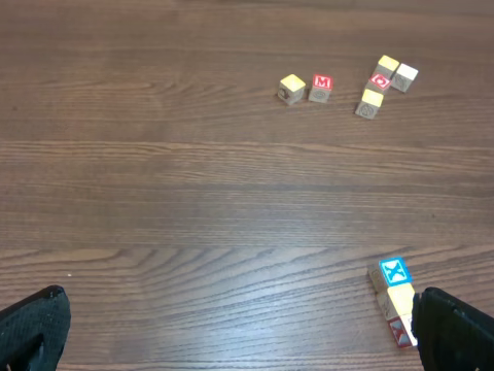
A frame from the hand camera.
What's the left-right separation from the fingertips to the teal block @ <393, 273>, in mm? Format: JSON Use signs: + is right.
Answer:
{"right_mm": 175}
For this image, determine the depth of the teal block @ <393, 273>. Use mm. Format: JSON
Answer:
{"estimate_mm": 375}
